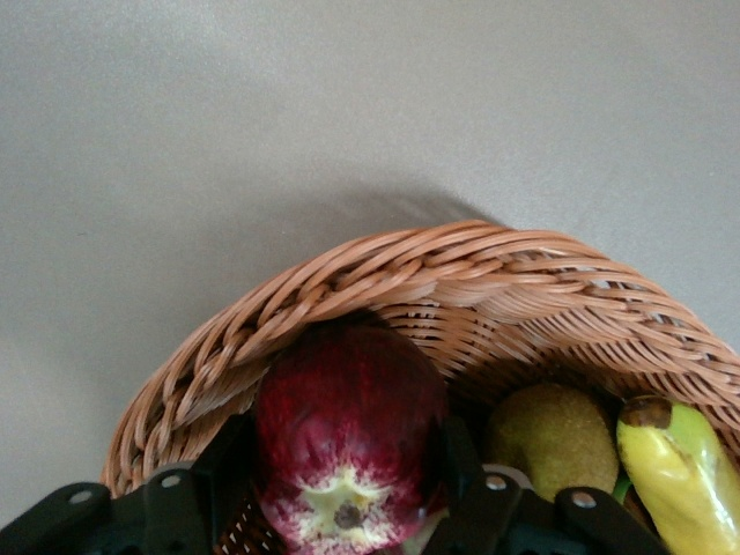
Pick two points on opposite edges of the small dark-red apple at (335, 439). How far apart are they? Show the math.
Real size ~ 5.3 cm
Edges: (257, 439), (437, 439)
Size in the image = 437 - 257 = 180 px
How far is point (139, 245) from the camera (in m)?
0.186
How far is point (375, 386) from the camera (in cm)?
12.8
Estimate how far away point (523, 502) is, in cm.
10.8
